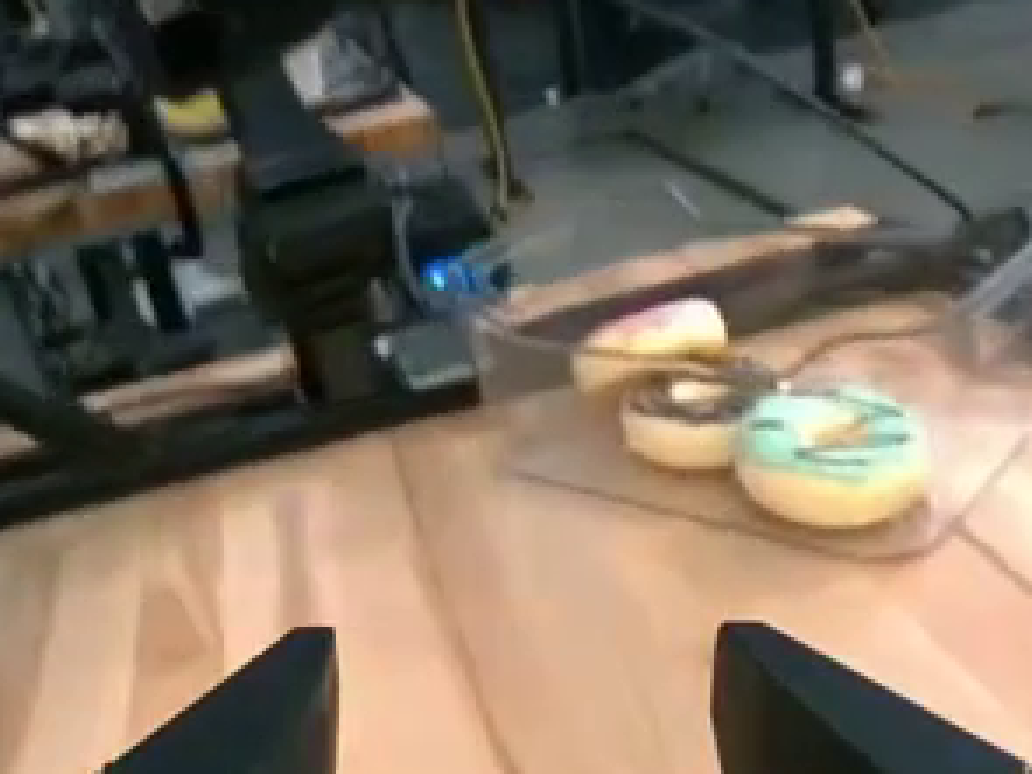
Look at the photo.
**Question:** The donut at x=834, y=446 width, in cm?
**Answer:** around 7.9 cm

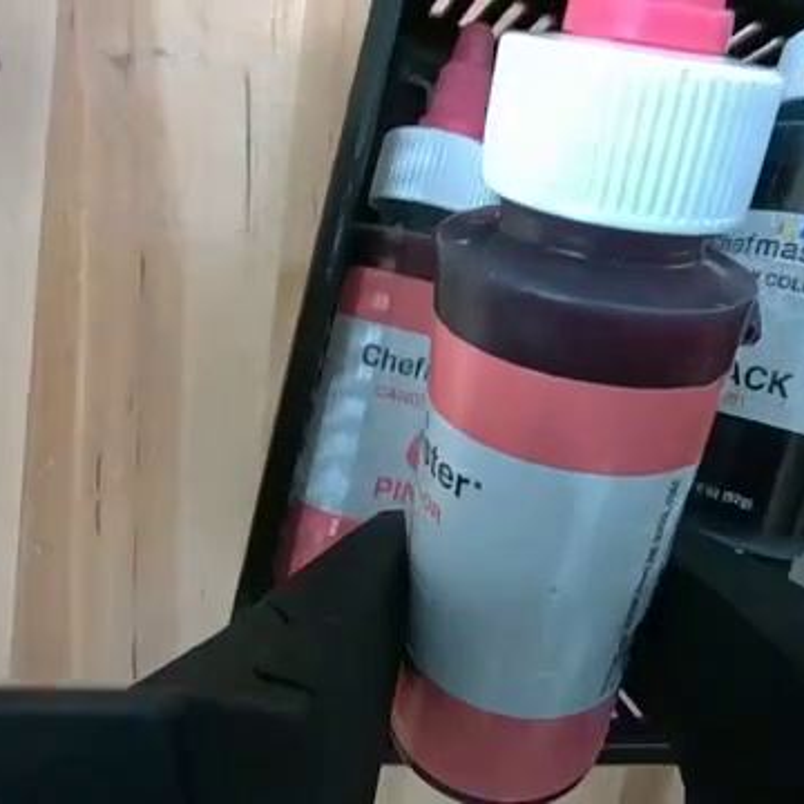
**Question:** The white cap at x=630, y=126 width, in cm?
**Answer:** around 1.4 cm

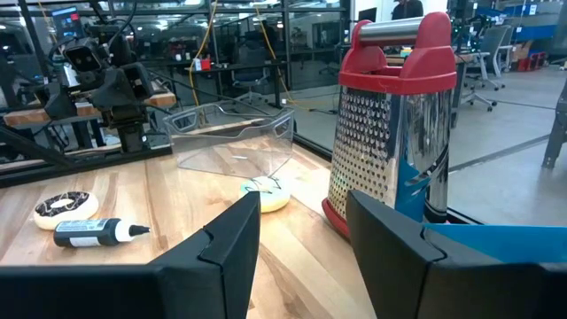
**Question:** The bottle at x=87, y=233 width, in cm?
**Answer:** around 3.3 cm

